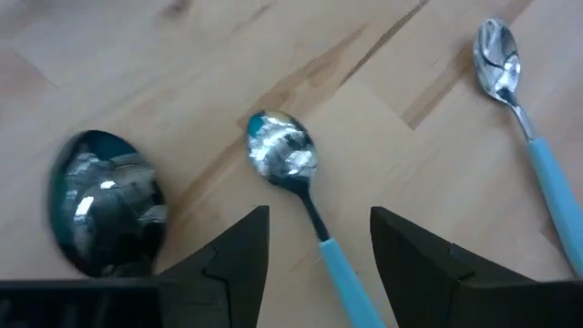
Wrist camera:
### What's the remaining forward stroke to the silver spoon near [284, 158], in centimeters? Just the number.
3.2

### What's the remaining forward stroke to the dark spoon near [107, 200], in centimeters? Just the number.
0.8

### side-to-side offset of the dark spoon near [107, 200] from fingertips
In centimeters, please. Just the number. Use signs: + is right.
-8.5

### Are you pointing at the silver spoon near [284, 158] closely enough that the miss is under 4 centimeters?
yes

